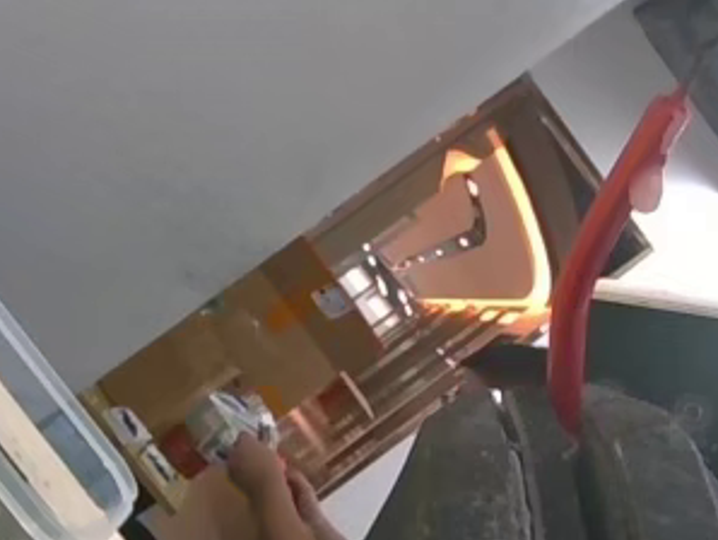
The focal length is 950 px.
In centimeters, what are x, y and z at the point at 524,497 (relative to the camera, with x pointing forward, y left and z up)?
(6.7, -1.2, -1.7)

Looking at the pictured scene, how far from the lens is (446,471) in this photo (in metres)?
0.07

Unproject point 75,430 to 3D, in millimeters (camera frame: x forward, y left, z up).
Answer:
(527, 153, -88)

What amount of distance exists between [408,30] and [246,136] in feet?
0.65

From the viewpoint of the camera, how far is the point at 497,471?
69mm

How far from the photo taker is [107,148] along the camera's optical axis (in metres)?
0.93

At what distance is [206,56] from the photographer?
2.999 feet

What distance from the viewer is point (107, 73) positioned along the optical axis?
0.88 meters

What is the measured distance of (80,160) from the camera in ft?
3.04

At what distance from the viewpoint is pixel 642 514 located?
0.07 metres

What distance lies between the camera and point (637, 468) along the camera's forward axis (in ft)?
0.23

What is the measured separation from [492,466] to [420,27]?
0.97 meters

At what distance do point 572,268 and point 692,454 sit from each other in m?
0.02

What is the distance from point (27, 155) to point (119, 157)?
86 millimetres

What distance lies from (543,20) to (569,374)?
1.05 meters

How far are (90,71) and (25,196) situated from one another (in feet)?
0.47

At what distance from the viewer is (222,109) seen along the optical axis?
3.166 ft

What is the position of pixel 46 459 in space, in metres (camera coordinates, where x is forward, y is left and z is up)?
(0.524, 0.168, -0.103)
